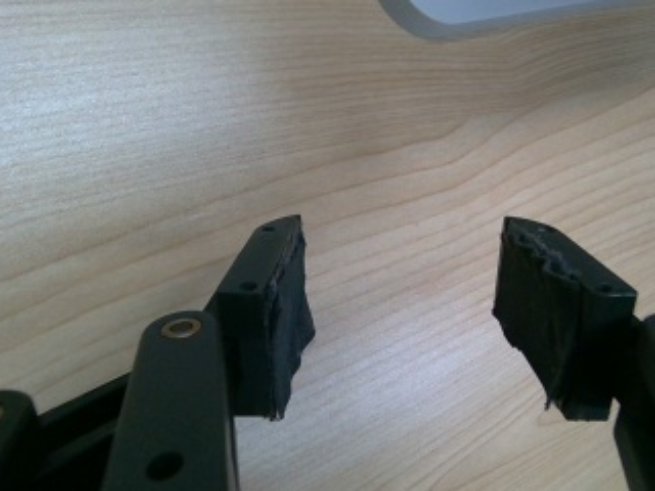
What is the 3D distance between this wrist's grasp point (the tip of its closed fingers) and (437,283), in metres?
0.055

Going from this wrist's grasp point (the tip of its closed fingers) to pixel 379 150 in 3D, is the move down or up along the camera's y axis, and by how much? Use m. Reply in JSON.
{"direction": "up", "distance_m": 0.034}

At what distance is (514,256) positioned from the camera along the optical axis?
3.59 inches

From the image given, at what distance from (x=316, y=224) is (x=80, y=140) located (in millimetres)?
67

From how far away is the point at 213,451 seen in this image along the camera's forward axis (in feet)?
0.165

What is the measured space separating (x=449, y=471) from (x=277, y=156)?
133mm

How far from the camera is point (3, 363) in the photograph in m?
0.112

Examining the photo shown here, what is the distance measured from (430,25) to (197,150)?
8.5 cm

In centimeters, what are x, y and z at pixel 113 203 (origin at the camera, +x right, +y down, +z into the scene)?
(-5.5, -1.1, 11.9)

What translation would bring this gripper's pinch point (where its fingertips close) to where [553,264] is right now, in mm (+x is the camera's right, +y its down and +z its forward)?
(25, 2, -30)

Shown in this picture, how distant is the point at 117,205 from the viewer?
0.393 ft

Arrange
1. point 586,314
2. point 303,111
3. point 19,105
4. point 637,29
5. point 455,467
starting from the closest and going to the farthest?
point 586,314, point 19,105, point 303,111, point 455,467, point 637,29

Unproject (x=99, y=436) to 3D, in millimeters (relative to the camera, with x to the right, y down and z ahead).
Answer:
(-33, 28, 66)

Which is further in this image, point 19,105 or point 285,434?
point 285,434

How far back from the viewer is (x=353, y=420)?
0.150m

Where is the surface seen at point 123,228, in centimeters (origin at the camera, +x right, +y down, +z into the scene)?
(-5.3, -0.5, 12.1)

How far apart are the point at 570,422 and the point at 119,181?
20.3cm

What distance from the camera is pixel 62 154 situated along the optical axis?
11.4cm

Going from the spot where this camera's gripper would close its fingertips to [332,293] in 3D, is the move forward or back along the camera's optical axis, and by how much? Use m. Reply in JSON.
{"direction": "forward", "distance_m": 0.034}

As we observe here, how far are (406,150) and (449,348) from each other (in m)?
0.075

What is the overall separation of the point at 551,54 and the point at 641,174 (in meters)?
0.078

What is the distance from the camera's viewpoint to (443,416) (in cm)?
16.4

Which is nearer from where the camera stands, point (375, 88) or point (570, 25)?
point (375, 88)

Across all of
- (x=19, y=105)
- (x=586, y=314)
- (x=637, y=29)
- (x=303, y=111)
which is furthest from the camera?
(x=637, y=29)

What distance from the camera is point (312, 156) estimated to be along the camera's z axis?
13.9 cm

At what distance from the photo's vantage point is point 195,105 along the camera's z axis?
125mm

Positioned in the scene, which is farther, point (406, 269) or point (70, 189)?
point (406, 269)
